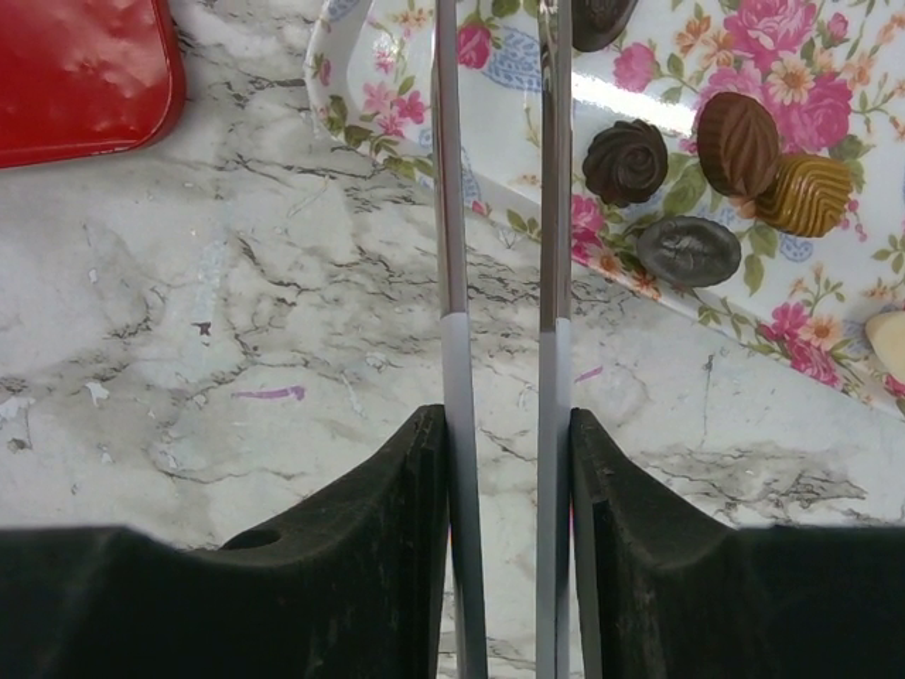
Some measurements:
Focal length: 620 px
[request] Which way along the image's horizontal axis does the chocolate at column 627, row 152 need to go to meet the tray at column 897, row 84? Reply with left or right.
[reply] right
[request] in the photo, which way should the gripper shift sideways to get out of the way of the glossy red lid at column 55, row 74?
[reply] right
